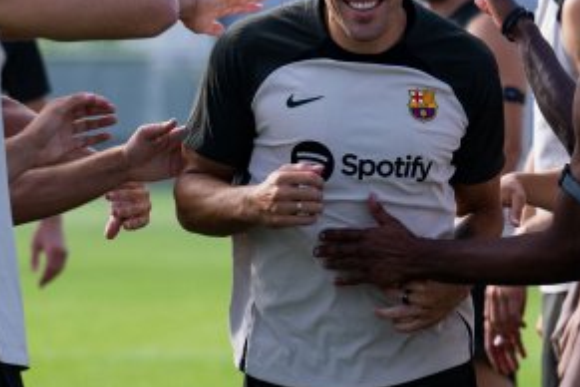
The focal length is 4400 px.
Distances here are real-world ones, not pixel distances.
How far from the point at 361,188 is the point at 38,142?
3.57 ft

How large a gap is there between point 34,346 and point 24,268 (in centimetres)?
1173

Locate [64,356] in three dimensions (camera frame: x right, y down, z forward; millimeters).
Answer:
(-1847, 1332, 36053)

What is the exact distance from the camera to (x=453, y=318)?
13.7m

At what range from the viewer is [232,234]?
1369cm

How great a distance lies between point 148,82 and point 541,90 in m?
66.5

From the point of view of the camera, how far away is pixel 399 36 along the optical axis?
13.5 m

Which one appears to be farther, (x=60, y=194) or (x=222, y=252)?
(x=222, y=252)

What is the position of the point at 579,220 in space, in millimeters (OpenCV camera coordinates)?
(805, 75, 12240)

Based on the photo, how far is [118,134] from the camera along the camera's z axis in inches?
3074

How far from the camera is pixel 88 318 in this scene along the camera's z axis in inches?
1625

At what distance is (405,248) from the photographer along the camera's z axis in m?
13.1

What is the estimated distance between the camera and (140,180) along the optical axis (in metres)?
13.4

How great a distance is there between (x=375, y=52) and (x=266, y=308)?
90cm

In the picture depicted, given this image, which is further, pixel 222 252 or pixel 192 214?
pixel 222 252

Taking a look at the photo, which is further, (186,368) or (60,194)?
(186,368)

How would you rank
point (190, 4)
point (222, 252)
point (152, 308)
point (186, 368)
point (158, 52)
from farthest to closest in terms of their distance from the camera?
point (158, 52) > point (222, 252) > point (152, 308) > point (186, 368) > point (190, 4)

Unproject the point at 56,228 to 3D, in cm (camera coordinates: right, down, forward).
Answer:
(-114, 17, 2144)

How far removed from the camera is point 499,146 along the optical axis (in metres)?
13.8

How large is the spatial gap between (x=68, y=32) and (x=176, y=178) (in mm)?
2347

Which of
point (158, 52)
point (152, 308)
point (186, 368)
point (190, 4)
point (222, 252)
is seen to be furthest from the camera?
point (158, 52)

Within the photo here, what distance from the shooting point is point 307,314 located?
13566 millimetres

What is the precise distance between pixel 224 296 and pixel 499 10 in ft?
105
